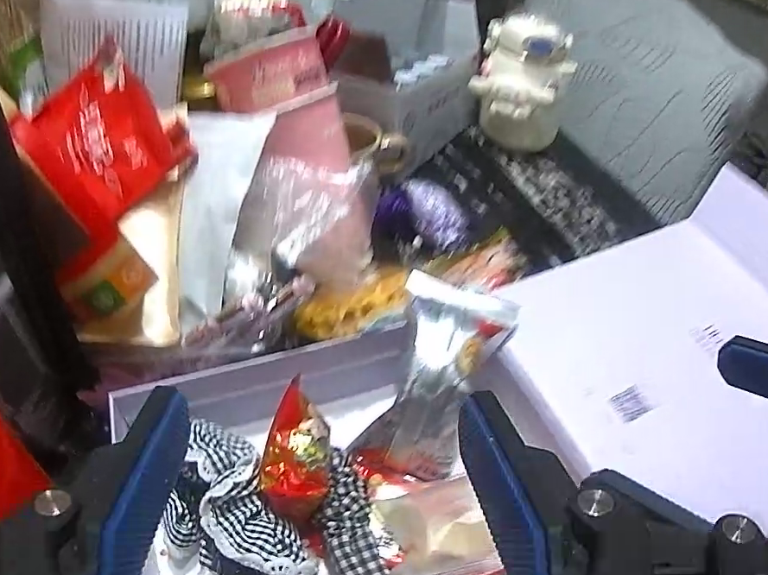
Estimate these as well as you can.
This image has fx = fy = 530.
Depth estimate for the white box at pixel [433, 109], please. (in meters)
Approx. 0.528 m
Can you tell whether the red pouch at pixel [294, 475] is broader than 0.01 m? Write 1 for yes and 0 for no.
1
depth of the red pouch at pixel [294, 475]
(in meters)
Approx. 0.228 m
